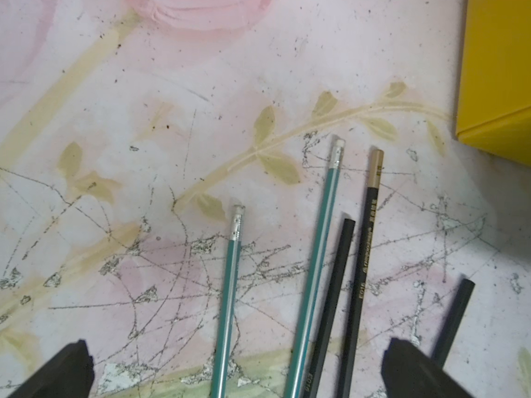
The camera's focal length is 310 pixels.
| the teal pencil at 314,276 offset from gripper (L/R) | 0.045m right |
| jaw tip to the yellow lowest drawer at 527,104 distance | 0.201m |
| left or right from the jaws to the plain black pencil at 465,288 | right |
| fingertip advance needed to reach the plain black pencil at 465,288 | 0.092m |
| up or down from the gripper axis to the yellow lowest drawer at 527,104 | up |
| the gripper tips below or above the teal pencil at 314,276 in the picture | below |
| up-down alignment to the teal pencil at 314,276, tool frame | 0.043m down |
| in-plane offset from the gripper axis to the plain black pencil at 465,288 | 0.150m right, 0.063m down |
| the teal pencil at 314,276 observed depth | 0.187m |
